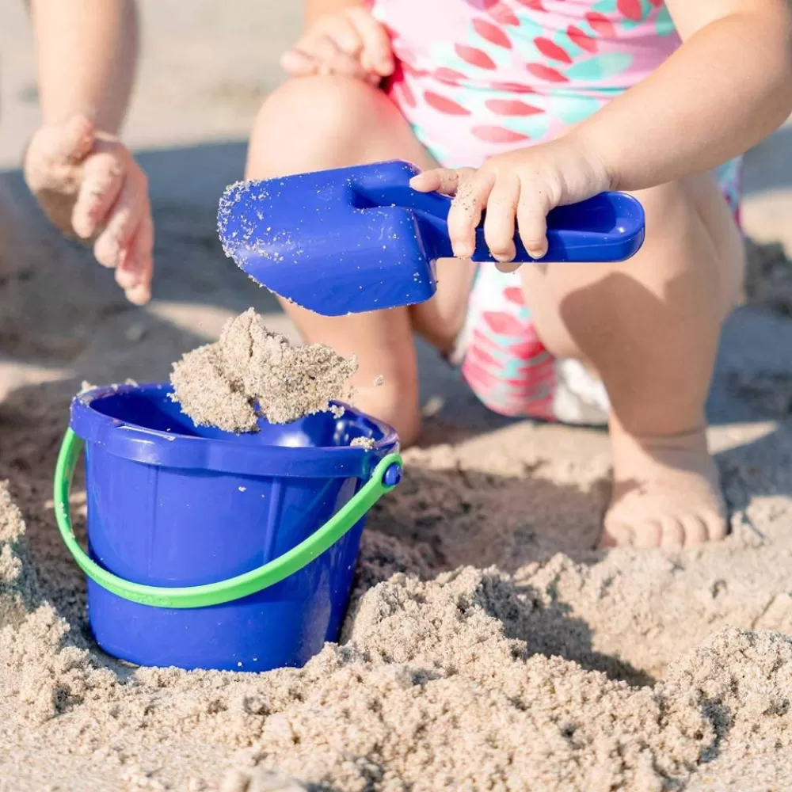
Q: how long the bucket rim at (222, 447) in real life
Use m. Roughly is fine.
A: 0.16
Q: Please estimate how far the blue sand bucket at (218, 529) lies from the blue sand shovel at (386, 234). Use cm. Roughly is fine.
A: 16
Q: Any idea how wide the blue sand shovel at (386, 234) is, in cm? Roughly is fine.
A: 7
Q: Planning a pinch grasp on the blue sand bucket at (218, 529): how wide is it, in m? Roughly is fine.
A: 0.15
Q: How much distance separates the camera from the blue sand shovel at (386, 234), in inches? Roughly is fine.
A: 34
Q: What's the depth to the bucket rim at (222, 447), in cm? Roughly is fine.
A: 85
